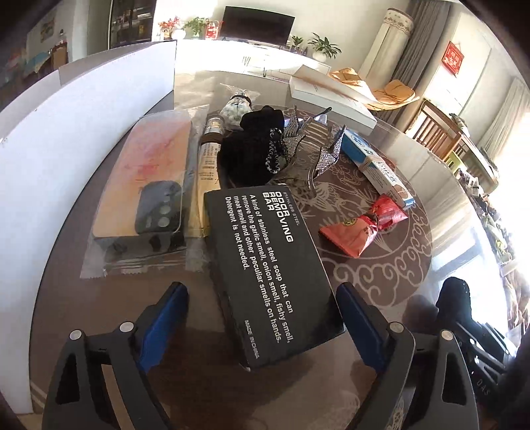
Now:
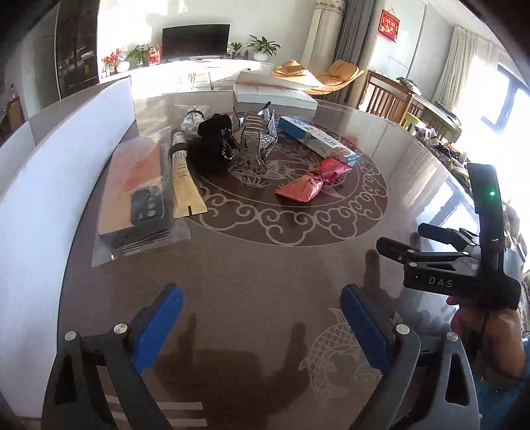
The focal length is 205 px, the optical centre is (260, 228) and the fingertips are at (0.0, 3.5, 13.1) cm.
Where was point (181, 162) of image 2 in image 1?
[210, 159]
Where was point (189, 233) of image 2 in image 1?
[204, 263]
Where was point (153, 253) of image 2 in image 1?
[158, 278]
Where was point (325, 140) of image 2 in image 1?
[385, 173]
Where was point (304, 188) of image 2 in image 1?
[357, 236]
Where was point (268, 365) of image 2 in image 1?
out of view
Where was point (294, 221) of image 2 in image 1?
[334, 275]
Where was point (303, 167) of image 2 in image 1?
[355, 199]
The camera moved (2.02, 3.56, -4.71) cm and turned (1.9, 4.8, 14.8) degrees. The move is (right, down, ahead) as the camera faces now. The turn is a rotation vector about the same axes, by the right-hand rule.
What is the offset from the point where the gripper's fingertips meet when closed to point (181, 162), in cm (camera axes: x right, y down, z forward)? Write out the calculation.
Match in image 1: (210, 159)
Lens distortion: too large to triangulate
Depth by eye ≈ 21.6 cm
Right of the camera ≈ -9.2 cm
Down from the camera ≈ -7.7 cm
From the fingertips = (right, down, depth) − fingertips = (-9.2, -7.7, 21.6) − (0.0, 3.5, 13.1) = (-9.2, -11.2, 8.5) cm
Between the fingers? no
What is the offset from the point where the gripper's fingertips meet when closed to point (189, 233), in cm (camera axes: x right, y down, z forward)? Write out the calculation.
Match in image 1: (204, 263)
Lens distortion: small
With the camera's turn undone = (204, 263) rotated by (-1.9, -4.8, -14.8) degrees = (197, 287)
Shift in y = 287 − 233 = 54 px
Pixels from centre = 287 − 228 = 59 px
Depth = (focal length × move down − pixels from centre × move ahead) / shift = (205 × 3.56 − 59 × (-4.71)) / 54 = (729.8 − (-277.89)) / 54 = 1007.69 / 54 = 18.7 cm
Right of the camera ≈ -6.8 cm
Down from the camera ≈ 0.5 cm
From the fingertips = (right, down, depth) − fingertips = (-6.8, 0.5, 18.7) − (0.0, 3.5, 13.1) = (-6.8, -3.0, 5.6) cm
Between the fingers? no
